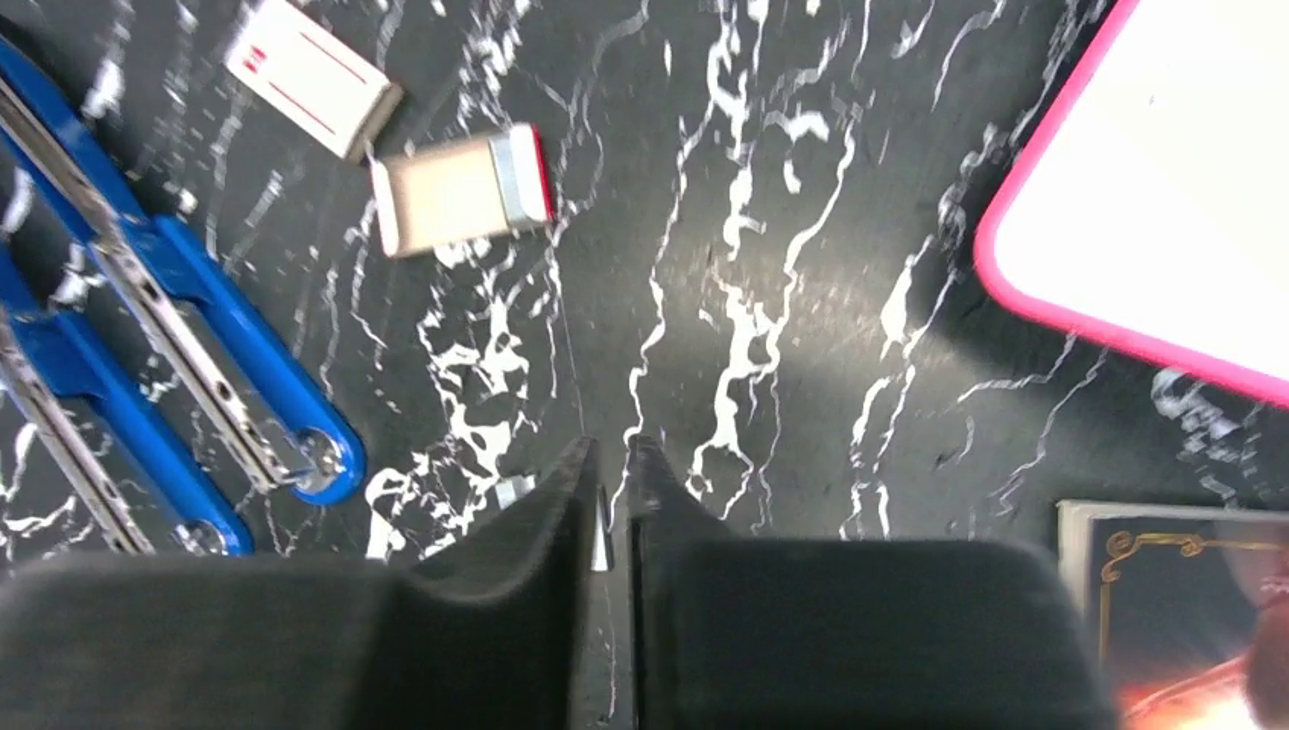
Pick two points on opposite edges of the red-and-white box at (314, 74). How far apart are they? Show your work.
Actual span ~ 4.5 cm
Opposite edges: (284, 115), (340, 41)
Span in pixels = sqrt((340 - 284)**2 + (115 - 41)**2) = 93 px
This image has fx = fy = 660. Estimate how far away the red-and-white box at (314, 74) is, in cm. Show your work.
Depth = focal length * actual span / span in pixels = 660 * 4.5 / 93 = 31.9 cm
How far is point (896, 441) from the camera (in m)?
0.270
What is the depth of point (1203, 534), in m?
0.243
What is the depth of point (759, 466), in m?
0.279
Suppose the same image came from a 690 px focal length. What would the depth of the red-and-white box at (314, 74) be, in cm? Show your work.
Depth = focal length * actual span / span in pixels = 690 * 4.5 / 93 = 33.4 cm
